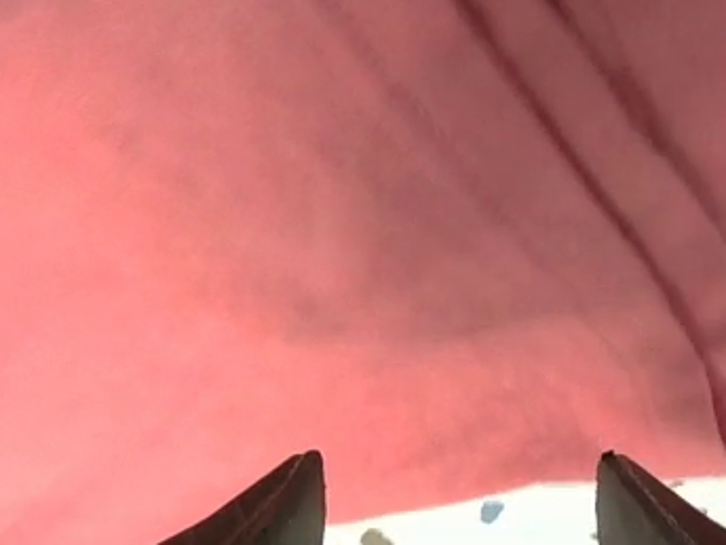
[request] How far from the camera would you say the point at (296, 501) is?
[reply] around 123 mm
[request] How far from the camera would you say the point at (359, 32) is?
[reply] around 112 mm
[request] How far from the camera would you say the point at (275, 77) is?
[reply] around 120 mm
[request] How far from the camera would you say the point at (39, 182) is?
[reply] around 146 mm
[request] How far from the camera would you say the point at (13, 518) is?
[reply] around 272 mm
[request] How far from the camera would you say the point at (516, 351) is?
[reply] around 156 mm
